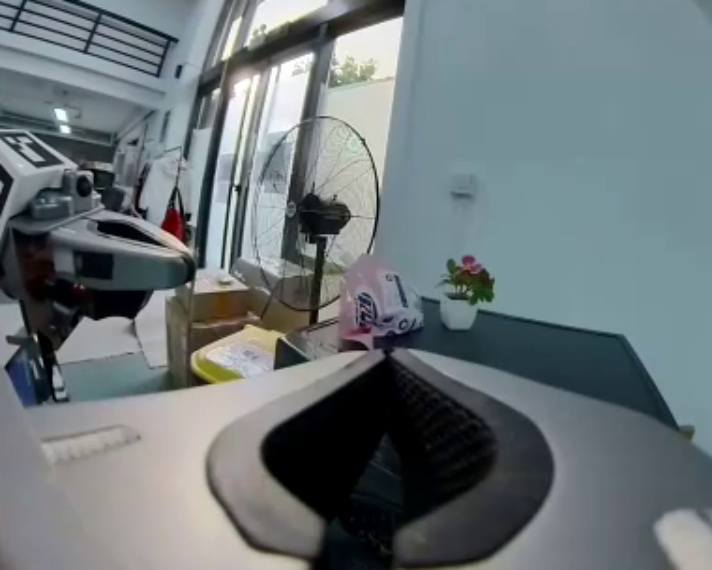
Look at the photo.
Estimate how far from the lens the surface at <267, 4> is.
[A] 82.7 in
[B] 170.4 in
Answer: A
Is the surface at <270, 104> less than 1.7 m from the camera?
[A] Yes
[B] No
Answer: B
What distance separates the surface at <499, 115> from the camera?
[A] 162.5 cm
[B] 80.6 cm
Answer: B
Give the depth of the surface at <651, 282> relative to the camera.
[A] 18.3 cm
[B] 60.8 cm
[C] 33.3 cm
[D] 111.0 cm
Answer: B
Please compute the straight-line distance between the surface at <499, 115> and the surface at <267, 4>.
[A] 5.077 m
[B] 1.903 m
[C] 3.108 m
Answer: C
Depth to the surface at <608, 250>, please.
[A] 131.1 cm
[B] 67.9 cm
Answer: B
